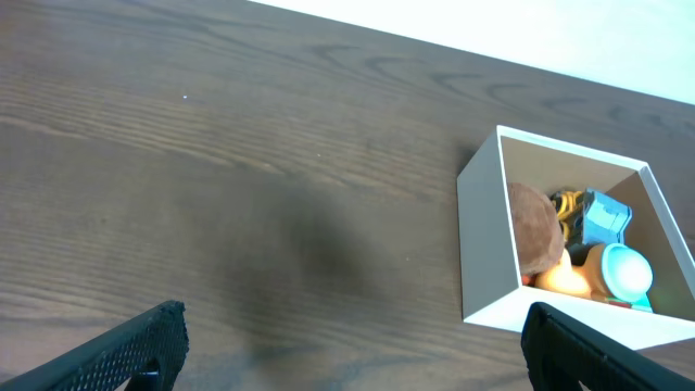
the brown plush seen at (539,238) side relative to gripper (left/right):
Right.
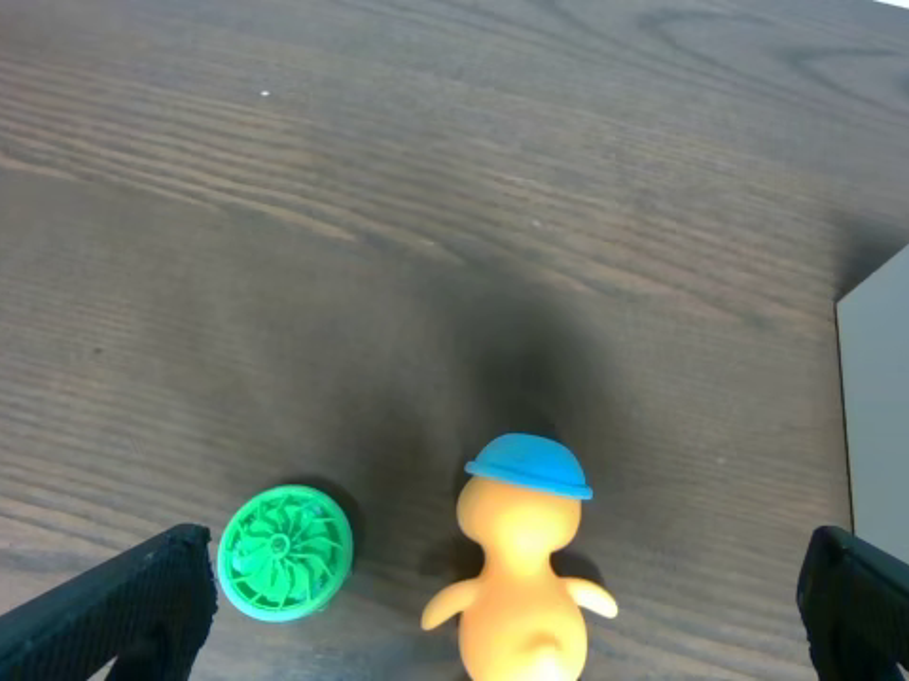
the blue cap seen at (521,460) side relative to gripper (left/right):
Right.
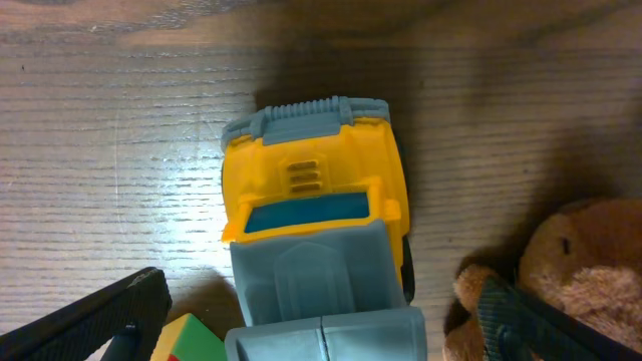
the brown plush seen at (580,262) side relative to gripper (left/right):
Right.
